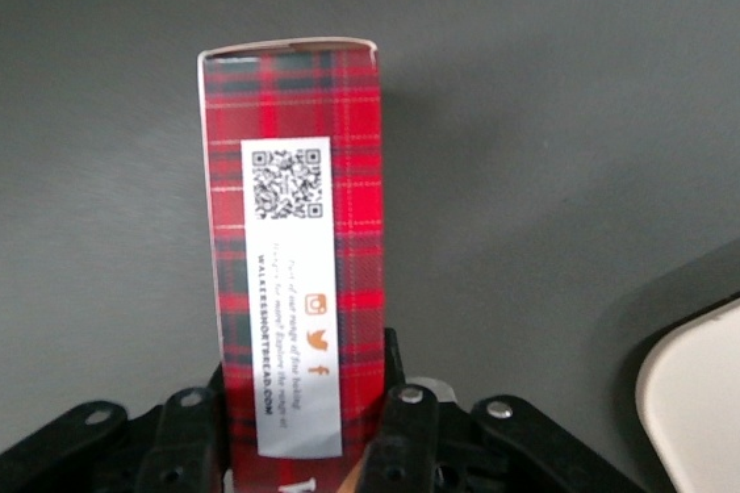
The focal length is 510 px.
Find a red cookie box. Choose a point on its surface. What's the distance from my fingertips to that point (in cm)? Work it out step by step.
Where the fingertips would meet: at (310, 347), depth ≈ 16.3 cm
Red cookie box: at (299, 258), depth ≈ 10.9 cm
Ahead = object depth - fingertip depth = 10.9 - 16.3 = -5.4 cm
Right of the fingertips ≈ 0.2 cm
Down from the fingertips ≈ -3.7 cm
Straight-line distance = sqrt(ahead^2 + right^2 + down^2) = sqrt((-5.4)^2 + 0.2^2 + (-3.7)^2) = 6.5 cm
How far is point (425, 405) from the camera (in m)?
0.110
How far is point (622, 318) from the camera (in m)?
0.209
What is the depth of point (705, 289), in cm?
20.7
